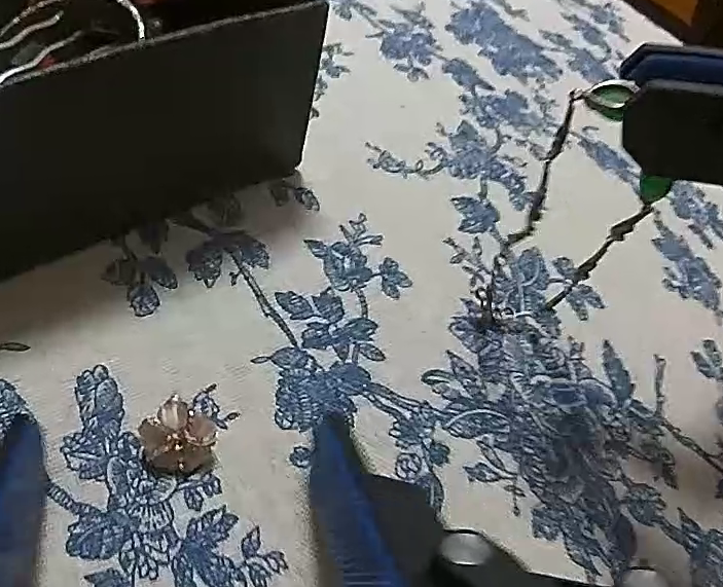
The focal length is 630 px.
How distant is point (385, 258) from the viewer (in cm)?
17.6

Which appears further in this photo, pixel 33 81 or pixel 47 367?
pixel 47 367

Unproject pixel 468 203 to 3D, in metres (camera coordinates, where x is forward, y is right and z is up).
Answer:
(0.199, 0.035, 0.028)

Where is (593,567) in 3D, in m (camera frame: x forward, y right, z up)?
(0.135, 0.059, -0.063)

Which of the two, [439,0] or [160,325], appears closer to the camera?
[160,325]

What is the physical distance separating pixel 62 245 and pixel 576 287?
0.148 meters

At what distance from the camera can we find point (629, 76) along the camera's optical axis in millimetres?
116

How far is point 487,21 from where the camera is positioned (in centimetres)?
29.1

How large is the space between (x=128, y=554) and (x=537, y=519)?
0.091 meters

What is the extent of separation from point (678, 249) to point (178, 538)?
194 mm

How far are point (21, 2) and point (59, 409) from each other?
166 mm

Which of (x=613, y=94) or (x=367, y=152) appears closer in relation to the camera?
(x=613, y=94)

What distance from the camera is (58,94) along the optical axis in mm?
112

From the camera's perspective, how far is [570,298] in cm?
18.5

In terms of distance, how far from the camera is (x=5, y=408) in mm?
121

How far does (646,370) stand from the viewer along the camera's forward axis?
0.175 m

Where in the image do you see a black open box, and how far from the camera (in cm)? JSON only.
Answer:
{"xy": [67, 146], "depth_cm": 12.3}

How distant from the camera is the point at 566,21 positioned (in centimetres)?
31.9

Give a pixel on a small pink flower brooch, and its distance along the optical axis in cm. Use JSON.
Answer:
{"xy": [177, 434], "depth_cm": 12.3}
